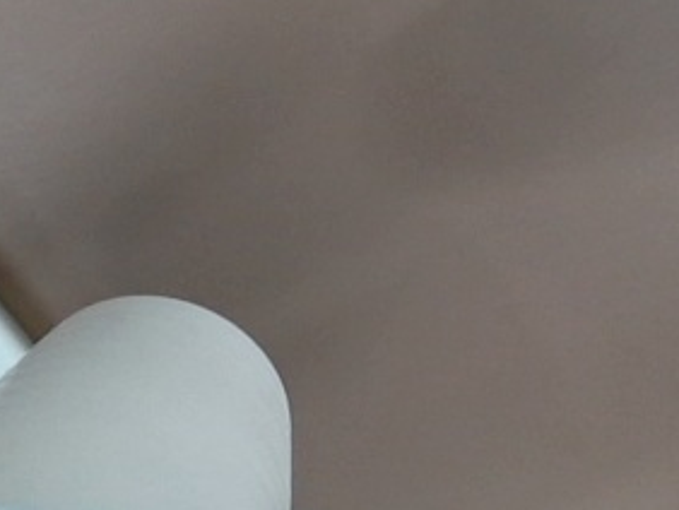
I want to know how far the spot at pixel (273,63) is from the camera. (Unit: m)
about 0.285 m
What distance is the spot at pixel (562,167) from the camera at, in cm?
about 29.3 cm
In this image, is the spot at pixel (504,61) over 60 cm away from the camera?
nope
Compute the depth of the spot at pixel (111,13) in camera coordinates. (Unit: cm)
about 28.2 cm
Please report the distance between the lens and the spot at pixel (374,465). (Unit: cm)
about 34.8 cm
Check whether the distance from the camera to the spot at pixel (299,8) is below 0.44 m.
yep
